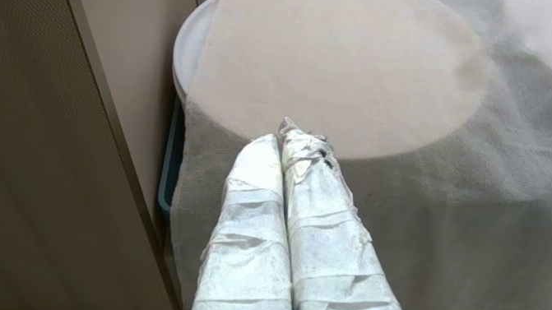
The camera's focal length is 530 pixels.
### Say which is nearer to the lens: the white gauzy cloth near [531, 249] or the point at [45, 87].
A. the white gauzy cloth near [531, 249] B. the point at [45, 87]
B

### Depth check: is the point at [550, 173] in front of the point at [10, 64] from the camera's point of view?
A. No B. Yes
A

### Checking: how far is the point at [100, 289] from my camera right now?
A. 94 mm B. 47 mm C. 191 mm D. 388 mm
D

